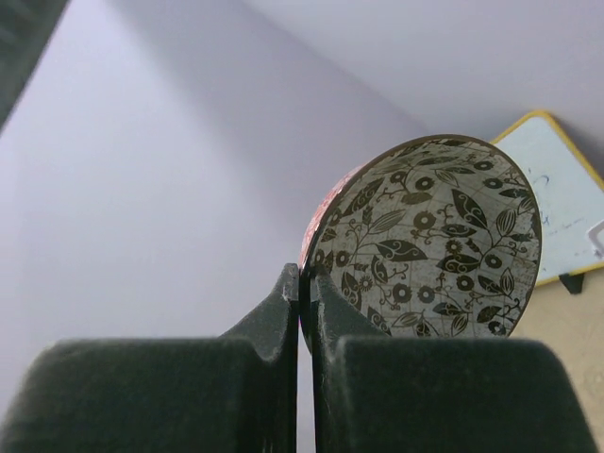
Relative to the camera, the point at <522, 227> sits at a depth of 6.9 in.
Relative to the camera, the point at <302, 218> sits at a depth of 27.6 in.
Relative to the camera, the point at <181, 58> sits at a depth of 26.5 in.
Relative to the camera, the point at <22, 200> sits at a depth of 27.5 in.
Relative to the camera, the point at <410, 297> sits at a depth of 7.2 in.
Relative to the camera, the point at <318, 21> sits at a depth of 22.0 in.
